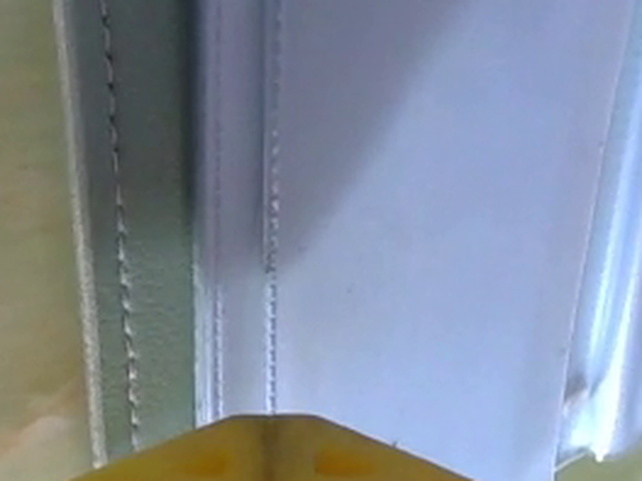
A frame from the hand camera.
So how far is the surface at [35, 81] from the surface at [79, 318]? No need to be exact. 3 centimeters
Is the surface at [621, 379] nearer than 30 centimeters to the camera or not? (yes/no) yes
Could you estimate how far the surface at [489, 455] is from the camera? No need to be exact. 14 centimeters
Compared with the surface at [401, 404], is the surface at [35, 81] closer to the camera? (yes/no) yes
